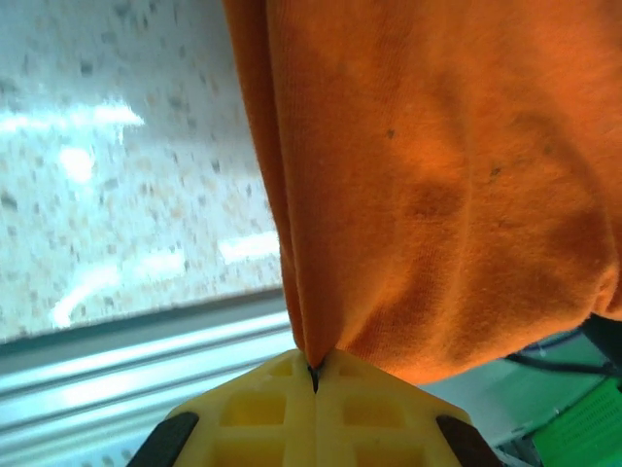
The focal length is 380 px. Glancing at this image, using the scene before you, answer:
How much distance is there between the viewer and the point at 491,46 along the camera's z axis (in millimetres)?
111

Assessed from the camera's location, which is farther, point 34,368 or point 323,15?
point 34,368

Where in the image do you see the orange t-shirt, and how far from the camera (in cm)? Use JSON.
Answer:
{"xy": [437, 185], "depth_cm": 11.8}

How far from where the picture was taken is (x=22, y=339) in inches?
5.99

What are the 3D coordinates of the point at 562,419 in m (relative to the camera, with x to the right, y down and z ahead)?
(0.481, 0.357, 0.716)

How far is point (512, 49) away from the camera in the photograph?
11.4cm

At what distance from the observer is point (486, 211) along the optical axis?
129mm

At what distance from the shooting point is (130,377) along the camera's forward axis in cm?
19.0

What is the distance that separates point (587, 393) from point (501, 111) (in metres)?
0.793

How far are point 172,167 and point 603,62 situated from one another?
148 mm

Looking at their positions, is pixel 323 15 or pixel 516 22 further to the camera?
pixel 516 22

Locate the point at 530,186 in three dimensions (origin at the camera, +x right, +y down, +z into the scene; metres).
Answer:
(0.077, -0.016, 0.132)

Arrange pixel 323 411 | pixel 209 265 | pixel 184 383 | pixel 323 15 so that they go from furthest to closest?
pixel 184 383 → pixel 209 265 → pixel 323 15 → pixel 323 411

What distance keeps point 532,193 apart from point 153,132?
5.04 inches

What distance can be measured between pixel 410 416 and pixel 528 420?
0.781m

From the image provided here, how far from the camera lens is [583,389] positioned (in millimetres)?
660

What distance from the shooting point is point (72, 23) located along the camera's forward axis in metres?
0.090

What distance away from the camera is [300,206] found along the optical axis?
9.3 centimetres
